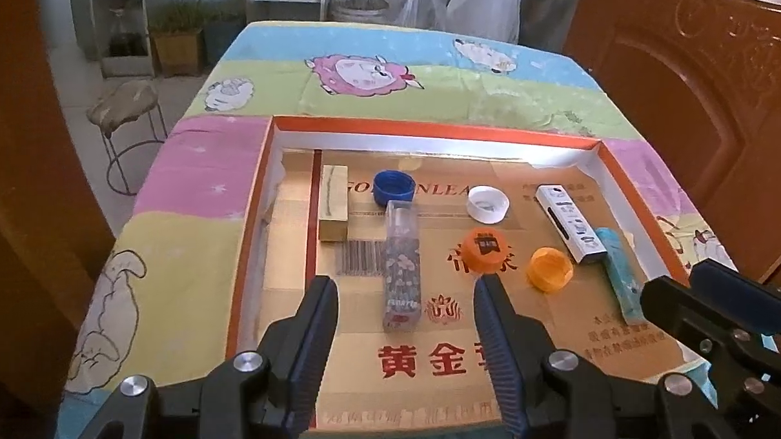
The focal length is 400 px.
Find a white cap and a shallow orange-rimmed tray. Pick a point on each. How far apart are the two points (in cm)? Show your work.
White cap: at (488, 203), depth ≈ 28.7 cm
Shallow orange-rimmed tray: at (258, 196), depth ≈ 24.5 cm
Gap in the image plane ≈ 15.6 cm
Depth gap = 28.7 - 24.5 = 4.2 cm
Straight-line distance = sqrt(gap in the image plane^2 + depth gap^2) = sqrt(15.6^2 + 4.2^2) = 16.2 cm
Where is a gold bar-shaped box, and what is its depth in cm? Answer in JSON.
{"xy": [334, 201], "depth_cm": 25.0}
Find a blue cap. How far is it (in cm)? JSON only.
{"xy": [394, 185], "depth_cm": 28.7}
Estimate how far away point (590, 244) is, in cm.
26.6
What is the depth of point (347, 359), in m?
0.194
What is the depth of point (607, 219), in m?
0.312
